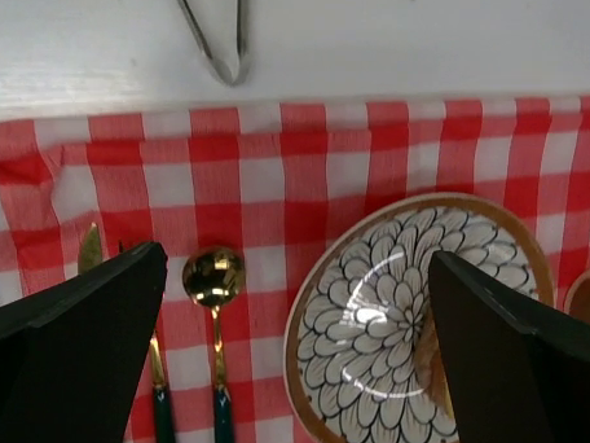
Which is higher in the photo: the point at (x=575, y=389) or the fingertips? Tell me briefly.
The fingertips are higher in the photo.
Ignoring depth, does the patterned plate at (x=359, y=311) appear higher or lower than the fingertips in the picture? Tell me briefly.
In the picture, the patterned plate at (x=359, y=311) appears lower than the fingertips.
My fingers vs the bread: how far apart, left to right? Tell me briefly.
Looks like 9.1 cm to the right.
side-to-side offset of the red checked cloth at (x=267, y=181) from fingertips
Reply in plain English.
Roughly 2.4 cm to the left for the red checked cloth.
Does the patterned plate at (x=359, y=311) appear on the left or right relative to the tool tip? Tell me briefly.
The answer is right.
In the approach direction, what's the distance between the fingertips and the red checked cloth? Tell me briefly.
Around 12.7 cm to go.
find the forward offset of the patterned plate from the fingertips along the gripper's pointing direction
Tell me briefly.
About 8.5 cm, forward only.
